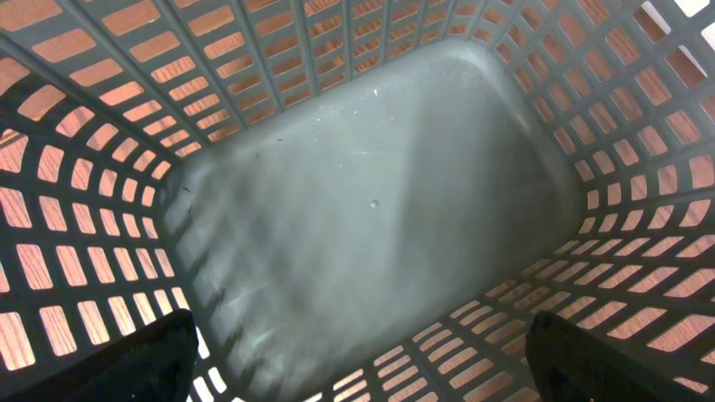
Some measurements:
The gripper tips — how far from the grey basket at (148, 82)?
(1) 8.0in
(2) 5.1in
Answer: (1) 8.0in
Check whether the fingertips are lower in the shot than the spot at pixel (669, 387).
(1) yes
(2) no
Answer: (2) no
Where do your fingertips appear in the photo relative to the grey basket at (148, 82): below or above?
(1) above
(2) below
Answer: (2) below
